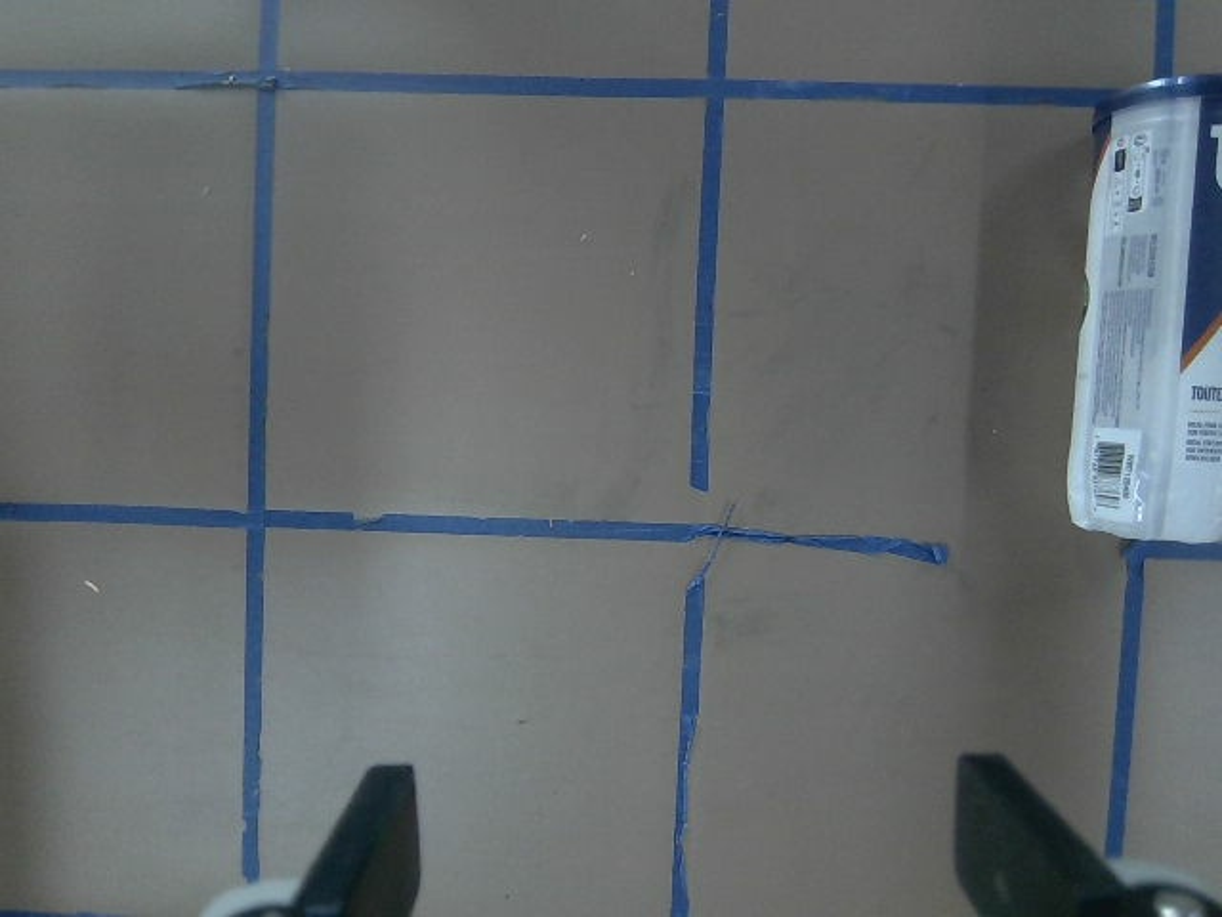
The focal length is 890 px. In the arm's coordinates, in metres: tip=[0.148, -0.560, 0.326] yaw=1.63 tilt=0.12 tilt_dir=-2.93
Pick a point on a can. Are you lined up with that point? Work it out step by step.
Can: pixel (1148, 400)
Spot straight below the gripper: (654, 573)
Offset right in the picture ≈ 0.229 m
Offset up in the picture ≈ 0.083 m
Picture right, in the arm's axes = (cos(yaw), sin(yaw)) = (cos(1.63), sin(1.63)) = (-0.059, 0.998)
Picture up, in the arm's axes = (-sin(yaw), cos(yaw)) = (-0.998, -0.059)
Move = offset right * picture right + offset up * picture up = 0.229 * (-0.059, 0.998) + 0.083 * (-0.998, -0.059) = (-0.096, 0.224) m
Goal = tip + move = (0.148, -0.560) + (-0.096, 0.224) = (0.052, -0.336) m
Distance to move = sqrt((-0.096)^2 + 0.224^2) = 0.244 m
Lined up (within 0.02 m)? 0.244 >= 0.02, so no
